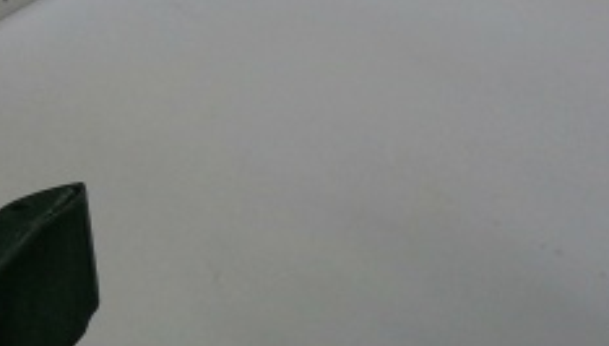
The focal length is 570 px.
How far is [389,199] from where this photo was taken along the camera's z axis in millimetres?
217

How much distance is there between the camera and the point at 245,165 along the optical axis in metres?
0.233

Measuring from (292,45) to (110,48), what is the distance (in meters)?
0.098

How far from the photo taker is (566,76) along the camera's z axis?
275 mm

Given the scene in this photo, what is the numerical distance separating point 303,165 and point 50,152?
0.108 metres

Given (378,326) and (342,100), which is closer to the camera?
(378,326)

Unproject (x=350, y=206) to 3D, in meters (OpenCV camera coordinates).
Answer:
(0.017, 0.013, 0.215)

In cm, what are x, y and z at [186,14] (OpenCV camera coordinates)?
(-6.9, -9.3, 33.0)

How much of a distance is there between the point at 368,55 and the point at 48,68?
0.543ft

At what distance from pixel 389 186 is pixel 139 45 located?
165 millimetres

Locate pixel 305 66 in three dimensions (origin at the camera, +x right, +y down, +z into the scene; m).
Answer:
(0.001, -0.054, 0.287)

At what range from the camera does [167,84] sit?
0.277 metres

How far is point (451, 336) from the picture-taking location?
17.3 cm

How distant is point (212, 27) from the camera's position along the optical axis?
1.045 feet

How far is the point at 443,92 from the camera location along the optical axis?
0.268 metres

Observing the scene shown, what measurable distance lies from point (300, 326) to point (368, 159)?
0.269 feet

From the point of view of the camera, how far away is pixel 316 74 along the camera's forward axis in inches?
11.07

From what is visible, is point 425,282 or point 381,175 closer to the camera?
point 425,282

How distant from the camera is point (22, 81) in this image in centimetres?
28.1

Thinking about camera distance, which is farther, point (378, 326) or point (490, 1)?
point (490, 1)

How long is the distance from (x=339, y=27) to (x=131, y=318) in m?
0.199

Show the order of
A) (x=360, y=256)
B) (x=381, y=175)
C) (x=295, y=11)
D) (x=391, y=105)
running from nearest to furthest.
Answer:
(x=360, y=256), (x=381, y=175), (x=391, y=105), (x=295, y=11)

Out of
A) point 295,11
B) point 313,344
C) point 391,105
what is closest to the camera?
point 313,344
